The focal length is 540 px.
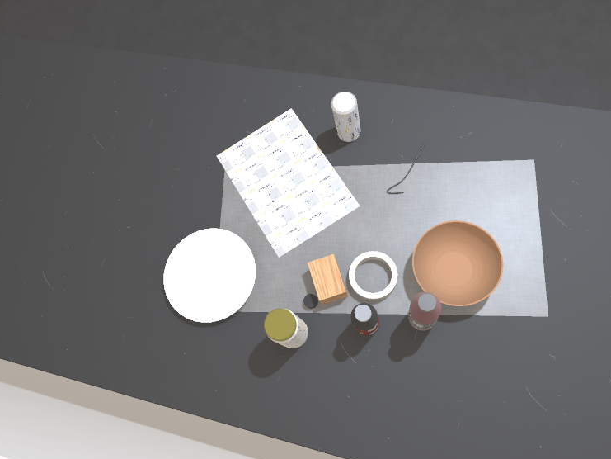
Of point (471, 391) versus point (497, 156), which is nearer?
point (471, 391)

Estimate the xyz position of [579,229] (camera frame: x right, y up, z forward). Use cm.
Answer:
(55.0, -0.1, 109.3)

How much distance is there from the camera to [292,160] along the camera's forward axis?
1.239 meters

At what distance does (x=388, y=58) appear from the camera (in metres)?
2.054

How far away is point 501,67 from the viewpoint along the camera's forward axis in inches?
77.48

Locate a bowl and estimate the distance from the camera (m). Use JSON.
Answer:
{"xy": [458, 262], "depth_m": 1.108}

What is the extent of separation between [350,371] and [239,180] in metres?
0.494

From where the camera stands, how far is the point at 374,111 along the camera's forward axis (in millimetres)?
1243

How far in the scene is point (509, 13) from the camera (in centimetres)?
202.7

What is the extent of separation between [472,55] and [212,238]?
1.323 metres

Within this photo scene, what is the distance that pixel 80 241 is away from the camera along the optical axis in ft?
4.157

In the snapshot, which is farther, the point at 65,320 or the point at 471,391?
the point at 65,320

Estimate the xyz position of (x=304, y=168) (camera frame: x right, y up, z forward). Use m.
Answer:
(-0.002, 0.138, 1.228)

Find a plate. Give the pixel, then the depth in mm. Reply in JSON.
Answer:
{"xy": [209, 275], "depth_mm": 1186}

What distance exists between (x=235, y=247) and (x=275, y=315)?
247 mm

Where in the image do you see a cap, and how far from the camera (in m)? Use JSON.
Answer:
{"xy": [310, 300], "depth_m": 1.124}

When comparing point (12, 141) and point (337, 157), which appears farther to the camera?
point (12, 141)

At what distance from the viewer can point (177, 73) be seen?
1.363 m

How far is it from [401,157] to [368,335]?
39.8cm

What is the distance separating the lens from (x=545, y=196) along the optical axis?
1.124 m
